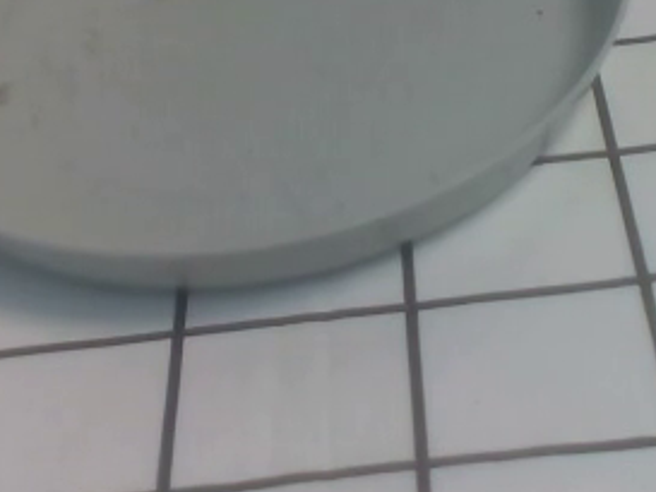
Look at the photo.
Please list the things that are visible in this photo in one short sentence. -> The photo shows part of a round, shallow grey plate or tray resting on a white surface marked with a grid of dark lines.
between the spot at pixel (263, 214) and the spot at pixel (433, 459) which is further from camera -> the spot at pixel (263, 214)
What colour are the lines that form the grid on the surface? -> Dark grey
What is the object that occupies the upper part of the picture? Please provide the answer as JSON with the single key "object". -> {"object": "round, shallow plate or tray with a raised rim"}
how far apart the grey plate at (227, 25) and the spot at pixel (433, 459)
Round it. -> around 15 cm
which is deeper the spot at pixel (558, 15) or the spot at pixel (613, 332) -> the spot at pixel (558, 15)
From where this photo was taken, how far away is the grey plate at (227, 25)? Round it. -> around 37 cm
